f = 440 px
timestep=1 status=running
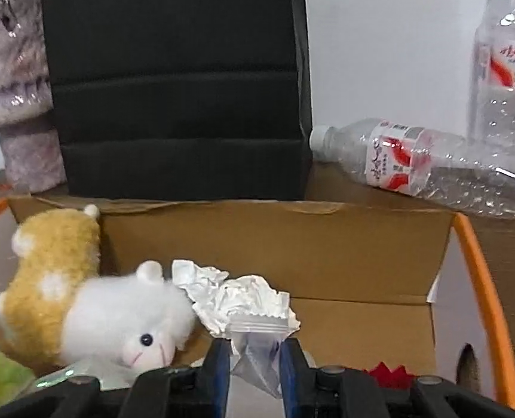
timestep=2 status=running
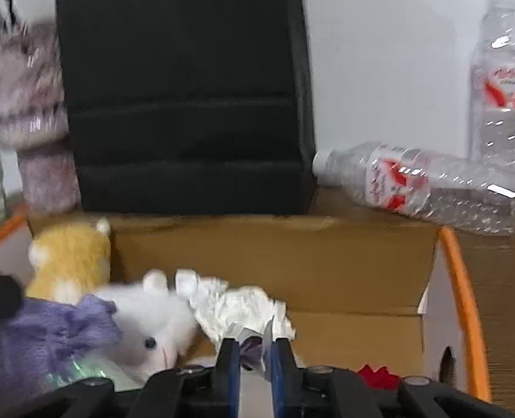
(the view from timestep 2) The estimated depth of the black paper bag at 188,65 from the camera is 40 centimetres.
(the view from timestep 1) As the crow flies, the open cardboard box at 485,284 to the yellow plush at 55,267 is 23 centimetres.
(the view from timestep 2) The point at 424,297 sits 28 centimetres from the camera.
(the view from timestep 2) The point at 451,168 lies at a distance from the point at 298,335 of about 22 centimetres.
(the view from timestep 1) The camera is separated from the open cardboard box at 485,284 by 18 centimetres.
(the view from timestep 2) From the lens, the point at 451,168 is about 39 centimetres away.
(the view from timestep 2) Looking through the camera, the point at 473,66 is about 42 centimetres away.
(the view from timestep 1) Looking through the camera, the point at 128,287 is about 23 centimetres away.
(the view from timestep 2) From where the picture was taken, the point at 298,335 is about 28 centimetres away.
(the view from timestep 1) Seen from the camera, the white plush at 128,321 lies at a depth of 22 centimetres.
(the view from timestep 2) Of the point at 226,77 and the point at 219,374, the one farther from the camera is the point at 226,77.
